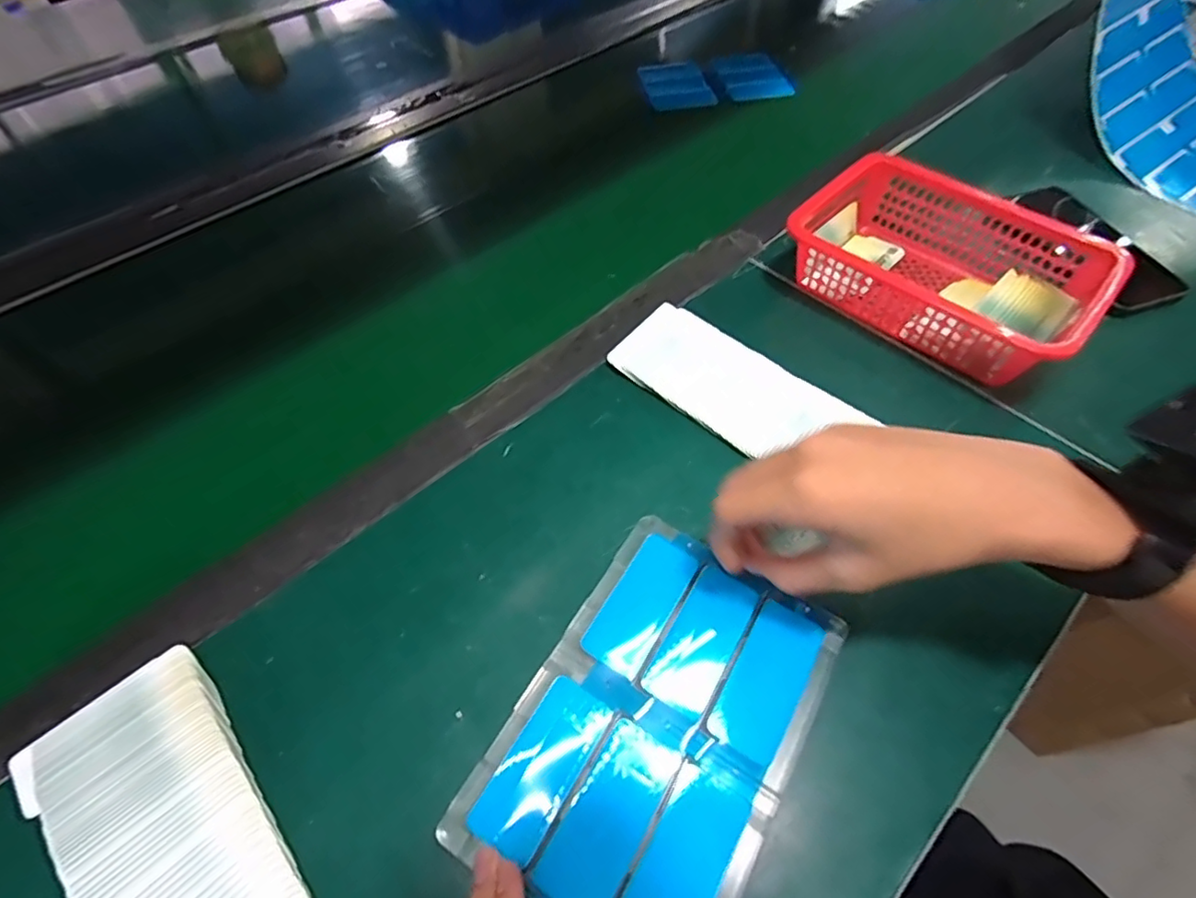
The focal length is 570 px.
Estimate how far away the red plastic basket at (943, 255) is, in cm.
46.4
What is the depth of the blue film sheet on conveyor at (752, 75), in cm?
74.1
